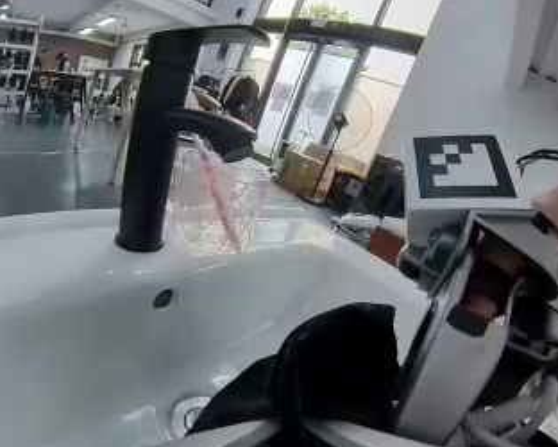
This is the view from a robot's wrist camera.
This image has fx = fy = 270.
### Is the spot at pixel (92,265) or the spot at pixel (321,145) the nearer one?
The spot at pixel (92,265).

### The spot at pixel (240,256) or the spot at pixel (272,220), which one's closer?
The spot at pixel (240,256).

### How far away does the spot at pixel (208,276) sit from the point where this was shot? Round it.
Approximately 25 centimeters.

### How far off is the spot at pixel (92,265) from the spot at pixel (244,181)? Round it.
Approximately 15 centimeters.

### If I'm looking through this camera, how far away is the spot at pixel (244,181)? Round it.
Approximately 26 centimeters.

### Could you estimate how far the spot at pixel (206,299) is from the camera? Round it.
Approximately 25 centimeters.

